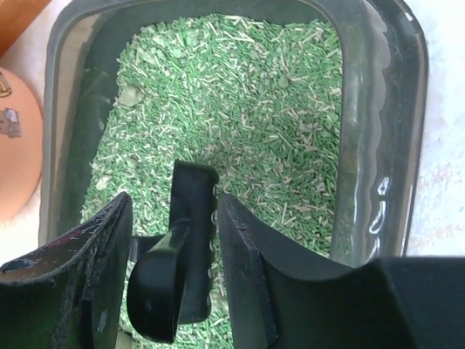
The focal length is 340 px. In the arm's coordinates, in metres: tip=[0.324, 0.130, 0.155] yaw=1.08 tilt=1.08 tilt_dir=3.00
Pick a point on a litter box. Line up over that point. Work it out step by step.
Litter box: at (379, 28)
Where the gripper would land: (263, 196)
Offset right in the picture ≈ 0.079 m
Offset up in the picture ≈ 0.074 m
Picture right, in the arm's axes = (cos(yaw), sin(yaw)) = (cos(1.08), sin(1.08)) = (0.471, 0.882)
Picture up, in the arm's axes = (-sin(yaw), cos(yaw)) = (-0.882, 0.471)
Move = offset right * picture right + offset up * picture up = 0.079 * (0.471, 0.882) + 0.074 * (-0.882, 0.471) = (-0.028, 0.105) m
New position = tip + move = (0.324, 0.130) + (-0.028, 0.105) = (0.296, 0.235) m
Length of the move = sqrt((-0.028)^2 + 0.105^2) = 0.109 m
Lined up to begin with (within 0.02 m)? 0.109 >= 0.02, so no
